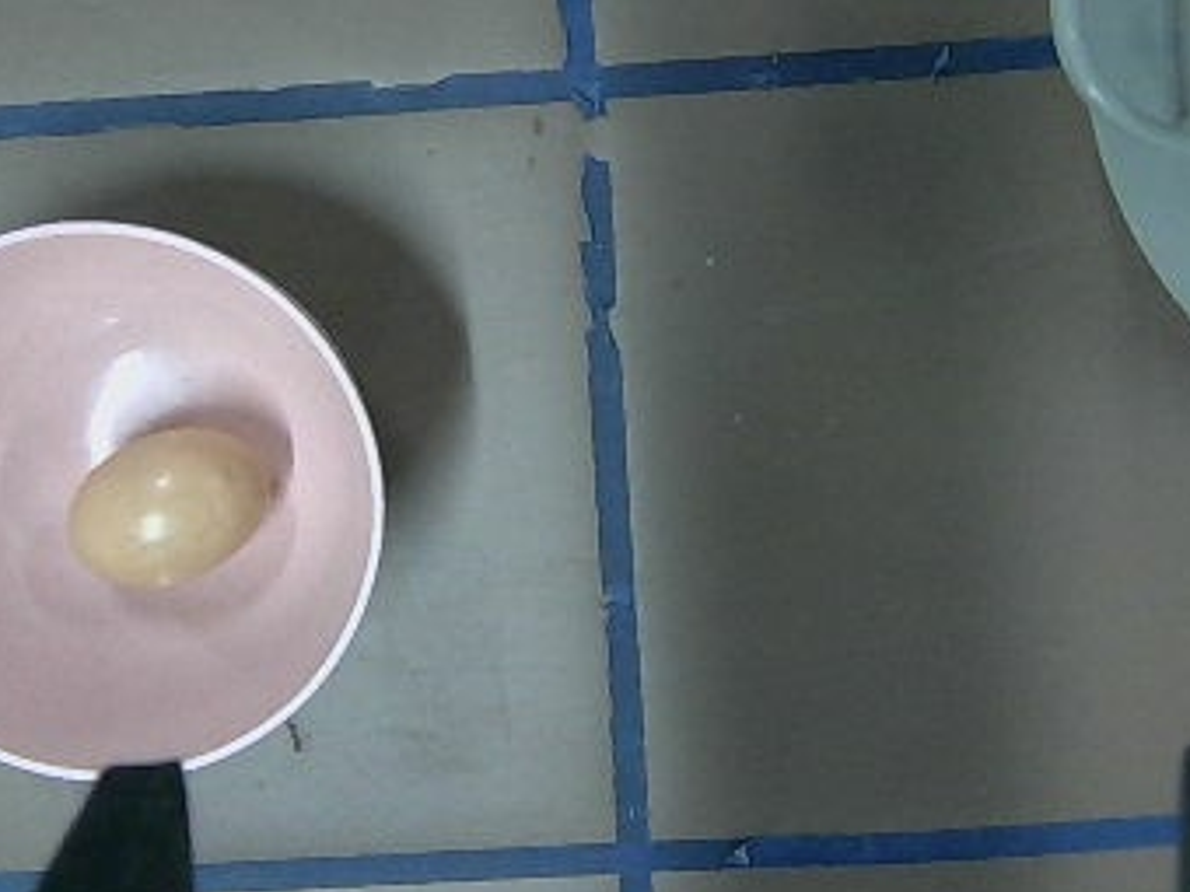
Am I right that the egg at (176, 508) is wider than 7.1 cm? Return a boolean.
false
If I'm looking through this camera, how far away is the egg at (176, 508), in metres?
Maybe 0.453 m.
